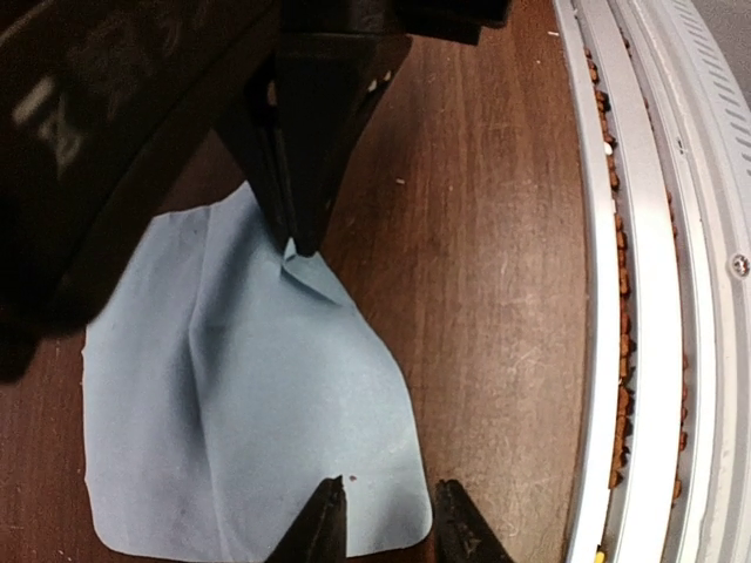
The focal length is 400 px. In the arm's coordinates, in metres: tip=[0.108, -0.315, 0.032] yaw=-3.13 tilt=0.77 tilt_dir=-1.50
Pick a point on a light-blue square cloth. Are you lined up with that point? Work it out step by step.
Light-blue square cloth: at (241, 384)
Going straight down, the gripper lands at: (394, 485)
Error right in the picture ≈ -0.053 m
Error up in the picture ≈ 0.032 m
Picture right, in the arm's axes = (cos(yaw), sin(yaw)) = (cos(-3.13), sin(-3.13)) = (-1.000, -0.012)
Picture up, in the arm's axes = (-sin(yaw), cos(yaw)) = (0.012, -1.000)
Move = error right · picture right + error up · picture up = -0.053 · (-1.000, -0.012) + 0.032 · (0.012, -1.000) = (0.053, -0.031) m
New position = tip + move = (0.108, -0.315) + (0.053, -0.031) = (0.161, -0.346) m
Length of the move = √(0.053² + (-0.031)²) = 0.061 m
Lined up (within 0.02 m)? 0.061 ≥ 0.02, so no
